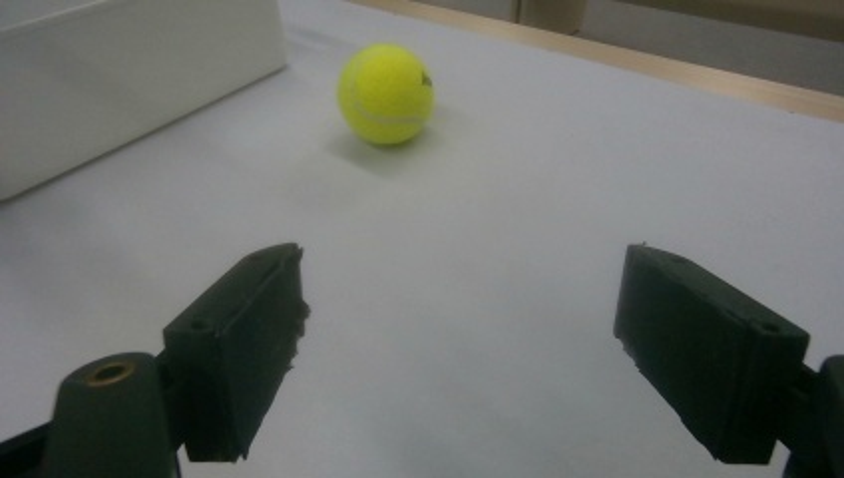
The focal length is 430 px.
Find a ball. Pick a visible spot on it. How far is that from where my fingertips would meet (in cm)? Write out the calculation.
Where the fingertips would meet: at (455, 264), depth ≈ 11.2 cm
Ball: at (387, 94), depth ≈ 27.4 cm
Ahead = object depth - fingertip depth = 27.4 - 11.2 = 16.2 cm
Right of the fingertips ≈ -3.0 cm
Down from the fingertips ≈ -9.8 cm
Straight-line distance = sqrt(ahead^2 + right^2 + down^2) = sqrt(16.2^2 + (-3.0)^2 + (-9.8)^2) = 19.2 cm
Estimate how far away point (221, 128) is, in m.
0.35
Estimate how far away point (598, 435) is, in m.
0.17
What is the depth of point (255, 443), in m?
0.18
